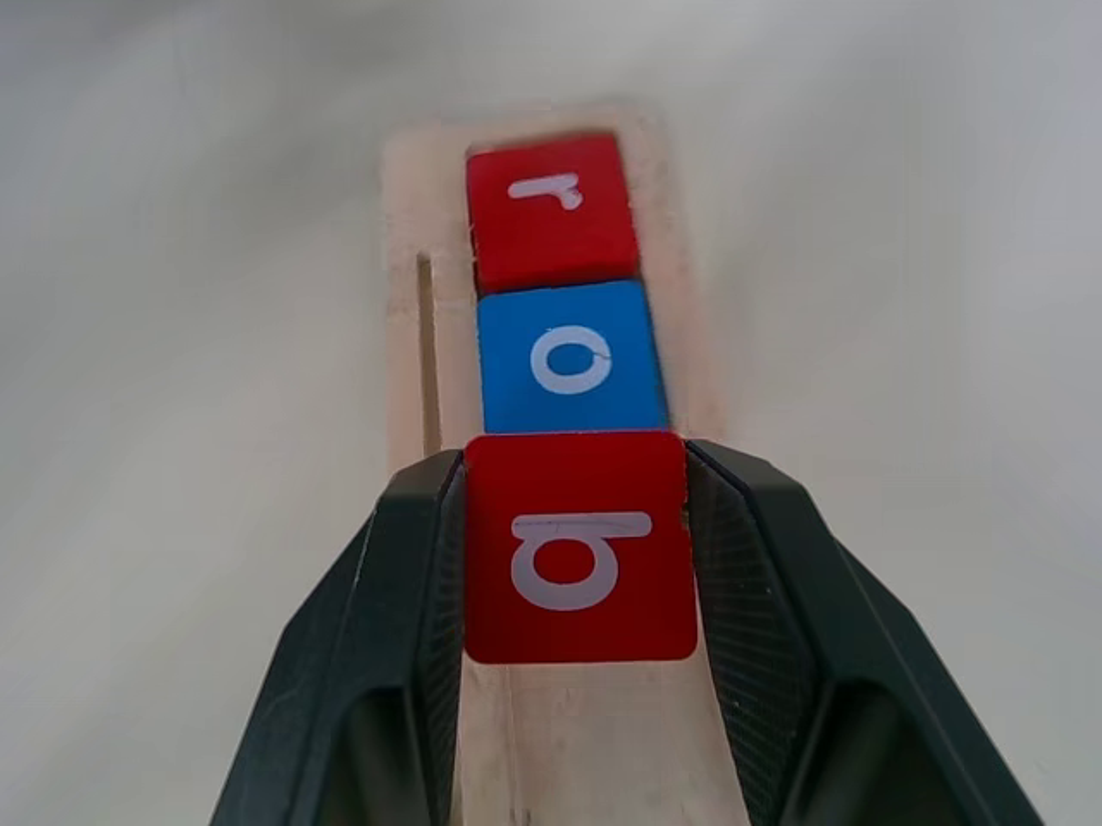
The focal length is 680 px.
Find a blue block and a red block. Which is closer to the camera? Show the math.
Blue block: pixel (569, 357), depth: about 11.9 cm
Red block: pixel (579, 551), depth: about 9.4 cm
Comparison: 9.4 < 11.9
Closer: red block
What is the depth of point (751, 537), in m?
0.070
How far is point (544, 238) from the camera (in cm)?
12.9
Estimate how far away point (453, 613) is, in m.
0.077
